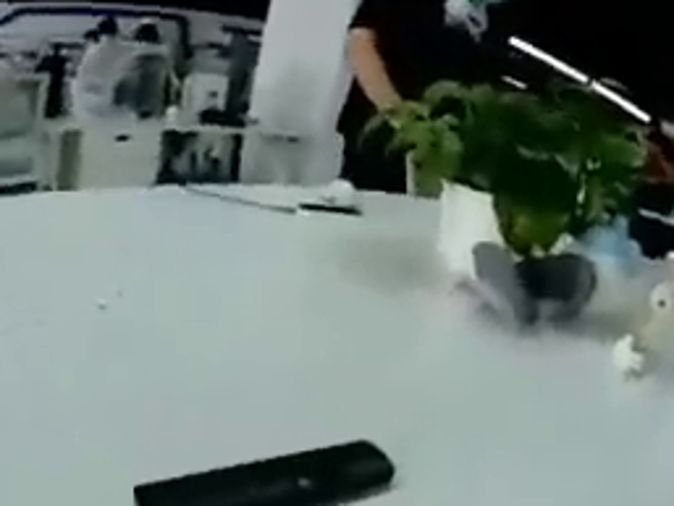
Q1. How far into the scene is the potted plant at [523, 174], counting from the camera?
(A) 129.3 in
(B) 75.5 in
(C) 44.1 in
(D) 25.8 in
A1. (D)

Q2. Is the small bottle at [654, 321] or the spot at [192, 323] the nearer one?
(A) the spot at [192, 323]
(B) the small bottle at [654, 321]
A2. (A)

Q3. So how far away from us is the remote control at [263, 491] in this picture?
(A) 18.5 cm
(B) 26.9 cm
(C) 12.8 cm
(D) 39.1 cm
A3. (B)

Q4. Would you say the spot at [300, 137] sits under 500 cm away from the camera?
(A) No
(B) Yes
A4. (B)

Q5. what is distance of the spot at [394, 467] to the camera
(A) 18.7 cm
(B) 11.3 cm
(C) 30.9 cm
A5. (C)

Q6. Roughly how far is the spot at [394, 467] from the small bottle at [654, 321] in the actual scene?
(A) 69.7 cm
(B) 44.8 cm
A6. (B)

